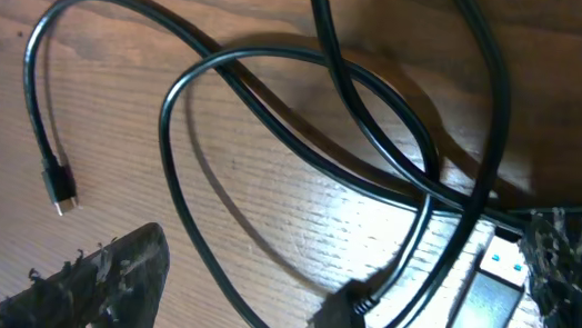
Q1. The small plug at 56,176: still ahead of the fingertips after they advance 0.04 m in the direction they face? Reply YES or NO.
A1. YES

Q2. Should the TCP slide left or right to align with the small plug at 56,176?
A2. left

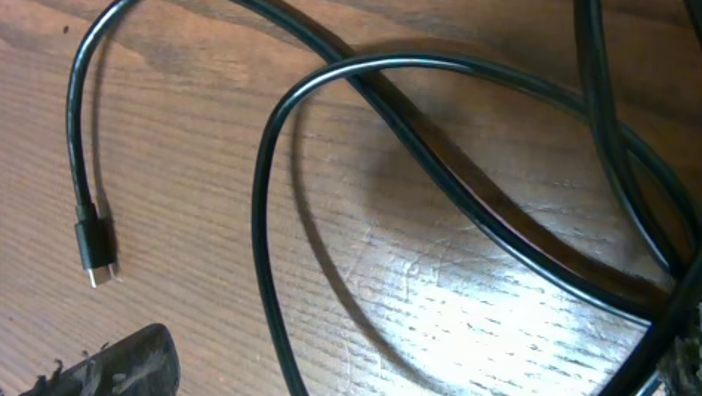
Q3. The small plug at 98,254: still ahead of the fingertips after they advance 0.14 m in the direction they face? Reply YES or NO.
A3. NO

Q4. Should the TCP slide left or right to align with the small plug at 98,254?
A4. left

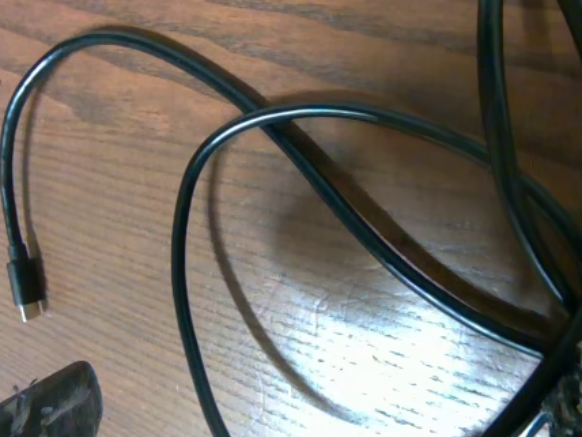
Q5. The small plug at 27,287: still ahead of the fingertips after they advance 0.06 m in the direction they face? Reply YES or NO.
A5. YES

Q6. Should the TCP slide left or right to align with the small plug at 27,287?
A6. left

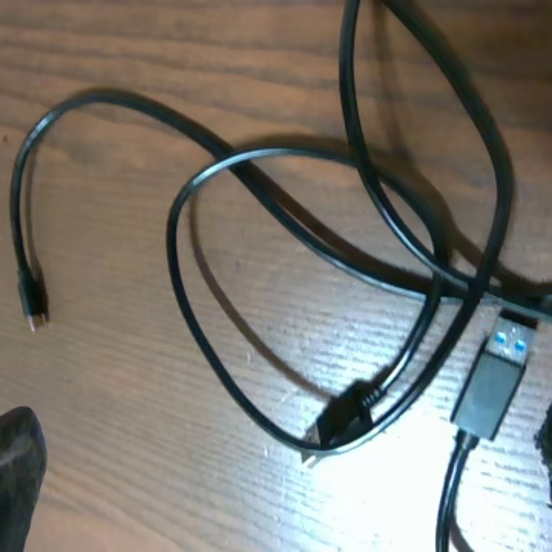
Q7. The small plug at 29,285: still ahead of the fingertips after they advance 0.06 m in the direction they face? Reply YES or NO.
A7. YES

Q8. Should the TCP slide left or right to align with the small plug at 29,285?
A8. left

